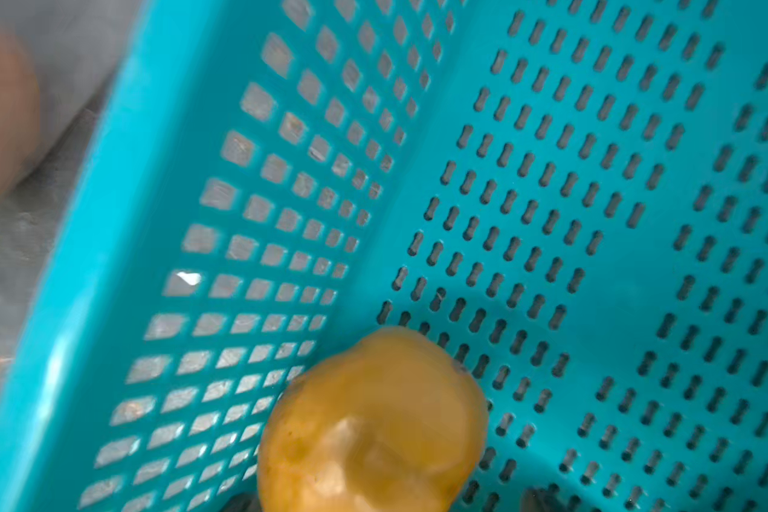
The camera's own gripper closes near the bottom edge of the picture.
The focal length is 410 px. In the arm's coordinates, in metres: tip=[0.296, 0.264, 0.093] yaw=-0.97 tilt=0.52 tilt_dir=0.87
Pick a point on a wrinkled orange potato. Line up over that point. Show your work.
Wrinkled orange potato: at (376, 428)
Going straight down, the gripper lands at: (407, 464)
Offset right in the image: about -0.010 m
Offset up in the image: about 0.009 m
Image right, in the arm's axes = (cos(yaw), sin(yaw)) = (cos(-0.97), sin(-0.97)) = (0.565, -0.825)
Image up, in the arm's axes = (-sin(yaw), cos(yaw)) = (0.825, 0.565)
Move = offset right * image right + offset up * image up = -0.010 * (0.565, -0.825) + 0.009 * (0.825, 0.565) = (0.002, 0.013) m
New position = tip + move = (0.296, 0.264) + (0.002, 0.013) = (0.298, 0.277) m
Distance to move = sqrt(0.002^2 + 0.013^2) = 0.013 m
Lined up before moving (within 0.02 m)? 0.013 < 0.02, so yes
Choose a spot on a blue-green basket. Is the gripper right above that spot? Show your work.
Blue-green basket: at (614, 152)
Going straight down, the gripper lands at: (407, 464)
Offset right in the image: about 0.075 m
Offset up in the image: about 0.100 m
Image right, in the arm's axes = (cos(yaw), sin(yaw)) = (cos(-0.97), sin(-0.97)) = (0.565, -0.825)
Image up, in the arm's axes = (-sin(yaw), cos(yaw)) = (0.825, 0.565)
Move = offset right * image right + offset up * image up = 0.075 * (0.565, -0.825) + 0.100 * (0.825, 0.565) = (0.125, -0.005) m
New position = tip + move = (0.296, 0.264) + (0.125, -0.005) = (0.421, 0.259) m
Distance to move = sqrt(0.125^2 + (-0.005)^2) = 0.125 m
Lined up (within 0.02 m)? 0.125 >= 0.02, so no
